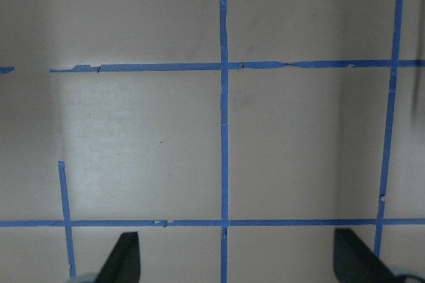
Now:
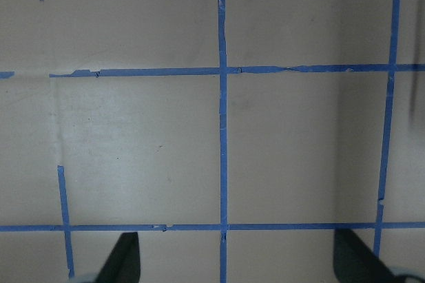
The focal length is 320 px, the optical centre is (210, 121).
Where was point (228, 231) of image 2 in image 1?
[229, 227]
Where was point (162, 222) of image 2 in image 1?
[163, 218]
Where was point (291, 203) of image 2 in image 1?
[292, 199]
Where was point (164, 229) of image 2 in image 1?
[165, 225]
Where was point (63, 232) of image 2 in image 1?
[63, 227]
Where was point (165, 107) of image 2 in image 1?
[166, 103]
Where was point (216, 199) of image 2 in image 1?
[217, 195]
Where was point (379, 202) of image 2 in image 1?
[380, 198]
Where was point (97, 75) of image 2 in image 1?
[98, 70]
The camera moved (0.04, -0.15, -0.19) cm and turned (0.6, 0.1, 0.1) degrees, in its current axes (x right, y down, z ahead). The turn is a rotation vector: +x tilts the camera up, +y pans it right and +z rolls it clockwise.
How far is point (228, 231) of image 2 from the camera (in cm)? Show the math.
Match in image 1: (229, 227)
Lens distortion: small
Corrected for the turn = (229, 227) rotated by (-0.6, -0.1, -0.1) degrees = (229, 231)
Disparity in x = 229 - 228 = 1 px, too small to triangulate
Estimated depth ≈ 50.0 cm
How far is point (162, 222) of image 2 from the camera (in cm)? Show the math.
Match in image 1: (163, 218)
Lens distortion: small
Corrected for the turn = (163, 218) rotated by (-0.6, -0.1, -0.1) degrees = (162, 222)
Disparity in x = 162 - 162 = 0 px, too small to triangulate
Estimated depth ≈ 50.0 cm
